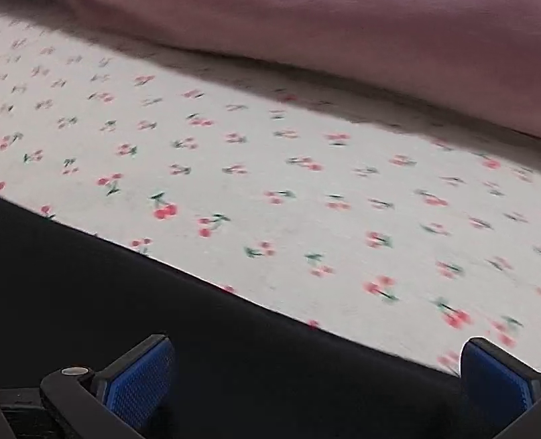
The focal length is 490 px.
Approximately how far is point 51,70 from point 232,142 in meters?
0.17

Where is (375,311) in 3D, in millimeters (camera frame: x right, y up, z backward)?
(44, -39, -207)

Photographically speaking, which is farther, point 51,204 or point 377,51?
point 377,51

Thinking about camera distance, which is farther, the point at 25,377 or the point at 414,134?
the point at 414,134

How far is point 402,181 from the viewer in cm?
28.1

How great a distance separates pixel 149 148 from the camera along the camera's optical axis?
0.914 feet

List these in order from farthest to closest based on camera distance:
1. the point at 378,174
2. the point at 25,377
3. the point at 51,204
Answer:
the point at 378,174
the point at 51,204
the point at 25,377

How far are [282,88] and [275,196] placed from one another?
0.394ft

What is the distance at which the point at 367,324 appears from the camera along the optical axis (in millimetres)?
201

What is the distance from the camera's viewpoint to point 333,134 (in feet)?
1.02

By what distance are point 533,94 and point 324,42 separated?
0.14 meters

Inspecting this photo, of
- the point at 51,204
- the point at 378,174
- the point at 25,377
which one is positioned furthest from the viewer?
the point at 378,174

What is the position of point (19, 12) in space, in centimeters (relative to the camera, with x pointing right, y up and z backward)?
(-26.0, 20.9, -43.6)

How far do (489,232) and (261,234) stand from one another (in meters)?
0.12

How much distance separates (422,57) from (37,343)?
275 mm

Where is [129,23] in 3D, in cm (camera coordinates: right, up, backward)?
(-11.7, 15.8, -37.5)

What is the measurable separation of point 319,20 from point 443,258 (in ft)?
0.58

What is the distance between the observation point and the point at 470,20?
0.28 m

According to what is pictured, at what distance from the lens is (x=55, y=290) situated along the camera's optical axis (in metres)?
0.20

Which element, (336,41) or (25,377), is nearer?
(25,377)

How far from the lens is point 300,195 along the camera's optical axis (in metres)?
0.26

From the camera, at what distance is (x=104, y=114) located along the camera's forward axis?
0.992ft

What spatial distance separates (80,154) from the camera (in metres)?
0.27
